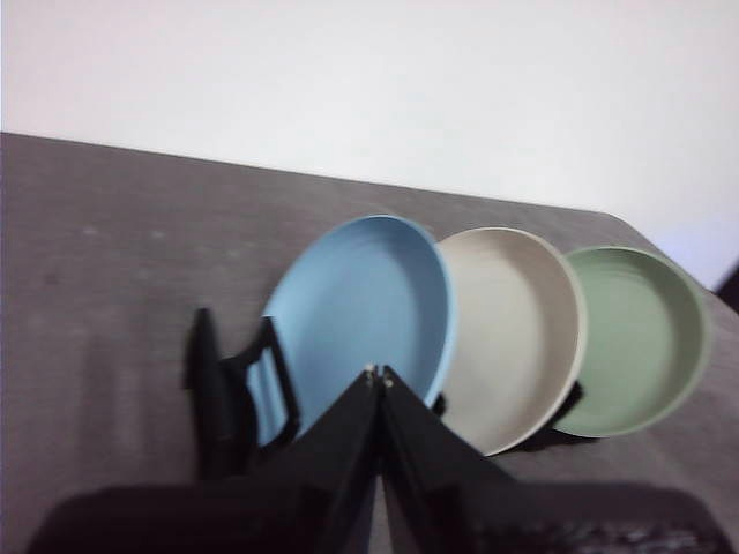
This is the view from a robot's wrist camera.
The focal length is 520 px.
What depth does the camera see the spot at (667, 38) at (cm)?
From the look of it, the spot at (667, 38) is 87.9 cm from the camera.
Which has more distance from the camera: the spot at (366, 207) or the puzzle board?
I can't spot any puzzle board.
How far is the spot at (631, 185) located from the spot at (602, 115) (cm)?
Between the spot at (631, 185) and the spot at (602, 115), the distance is 22.1 cm.
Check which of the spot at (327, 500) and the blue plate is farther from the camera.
Checking the spot at (327, 500) against the blue plate, the farther from the camera turns out to be the blue plate.
